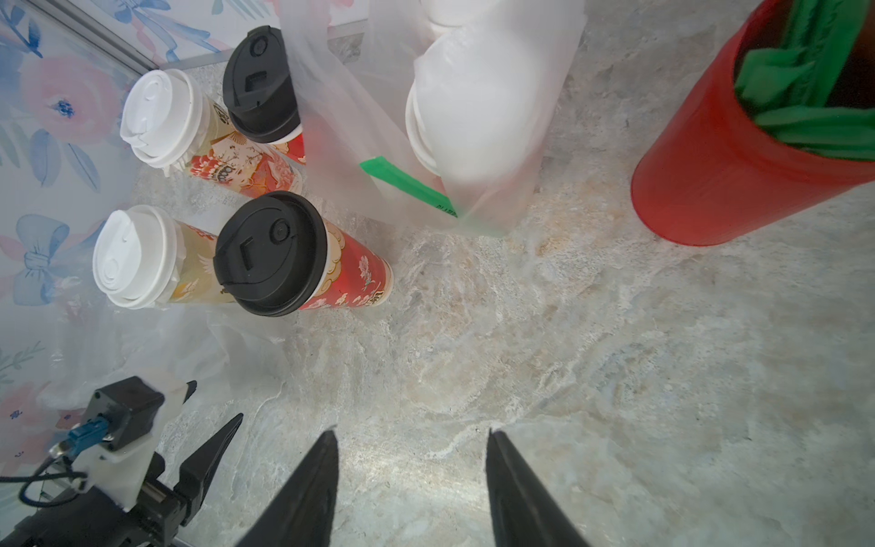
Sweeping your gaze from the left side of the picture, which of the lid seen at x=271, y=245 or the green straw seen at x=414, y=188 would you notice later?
the green straw
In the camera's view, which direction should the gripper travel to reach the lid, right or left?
left
